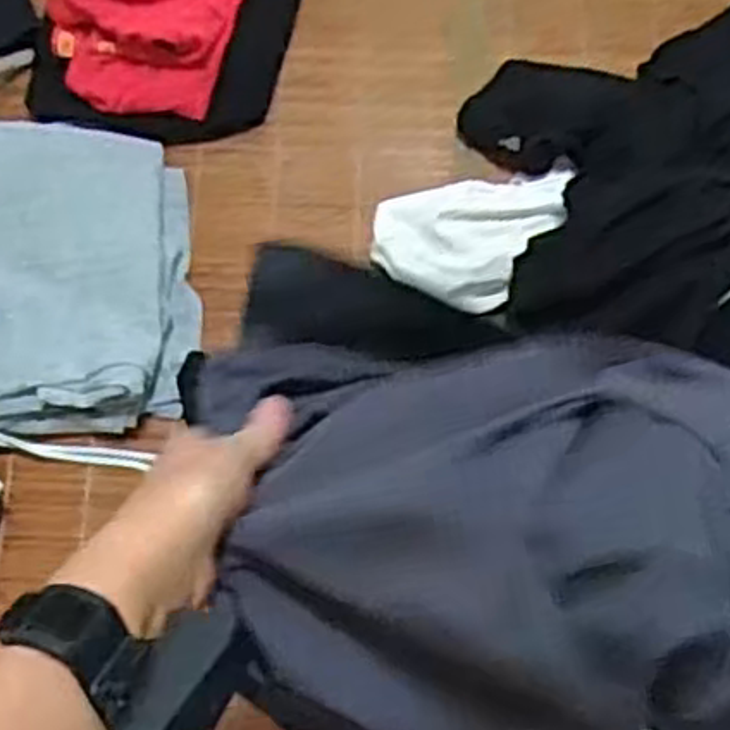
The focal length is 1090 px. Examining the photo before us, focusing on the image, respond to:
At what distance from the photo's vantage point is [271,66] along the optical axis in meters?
1.07

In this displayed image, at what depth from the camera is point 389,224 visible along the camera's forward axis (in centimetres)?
98.4

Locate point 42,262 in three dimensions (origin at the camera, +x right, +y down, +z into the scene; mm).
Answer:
(-279, -84, 974)

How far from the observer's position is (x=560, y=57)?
1.05m

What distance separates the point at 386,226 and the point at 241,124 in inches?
7.07

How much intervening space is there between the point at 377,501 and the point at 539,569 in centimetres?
7.9

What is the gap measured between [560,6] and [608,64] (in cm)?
8.1

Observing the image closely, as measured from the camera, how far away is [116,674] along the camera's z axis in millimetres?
402

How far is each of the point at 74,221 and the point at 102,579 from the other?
610 mm

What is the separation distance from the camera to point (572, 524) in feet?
1.11

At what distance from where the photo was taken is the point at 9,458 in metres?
0.93

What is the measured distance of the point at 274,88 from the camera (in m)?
1.08

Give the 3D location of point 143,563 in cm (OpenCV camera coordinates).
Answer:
(-9.2, 8.3, 45.0)

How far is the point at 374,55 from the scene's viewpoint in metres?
1.11

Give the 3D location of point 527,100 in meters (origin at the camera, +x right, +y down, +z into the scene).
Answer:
(0.143, -0.225, 1.014)

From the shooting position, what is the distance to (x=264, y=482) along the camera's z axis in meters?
0.50
